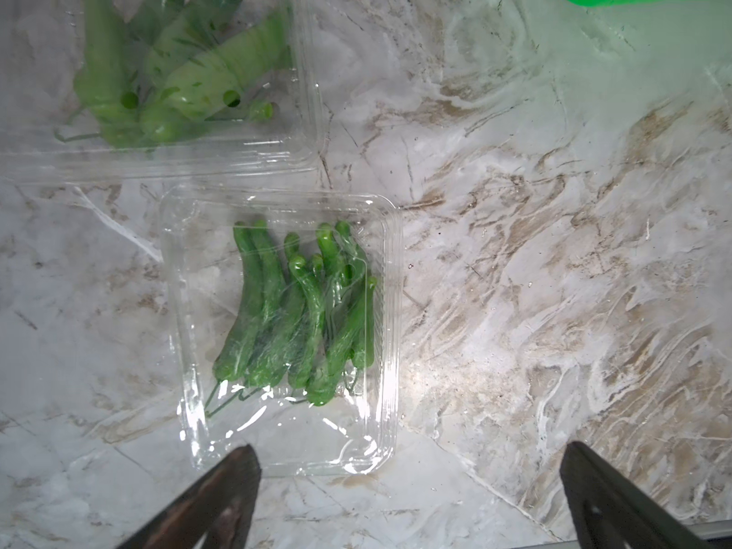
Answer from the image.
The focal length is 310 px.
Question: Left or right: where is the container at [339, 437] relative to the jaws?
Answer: Left

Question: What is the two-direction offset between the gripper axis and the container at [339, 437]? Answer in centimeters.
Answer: Left 6.4 cm, down 14.8 cm

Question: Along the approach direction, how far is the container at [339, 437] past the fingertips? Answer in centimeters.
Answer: 12.2 cm

